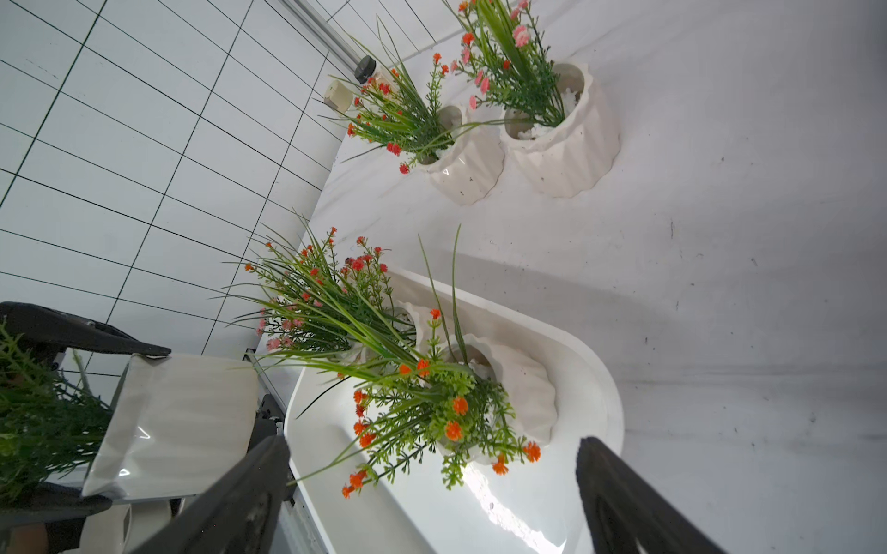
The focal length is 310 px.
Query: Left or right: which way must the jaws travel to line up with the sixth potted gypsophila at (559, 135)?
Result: right
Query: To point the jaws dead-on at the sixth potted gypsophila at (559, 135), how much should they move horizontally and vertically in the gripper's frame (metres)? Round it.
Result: right: 0.10 m and up: 0.07 m
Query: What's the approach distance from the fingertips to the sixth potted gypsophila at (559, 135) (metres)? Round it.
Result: approximately 0.21 m
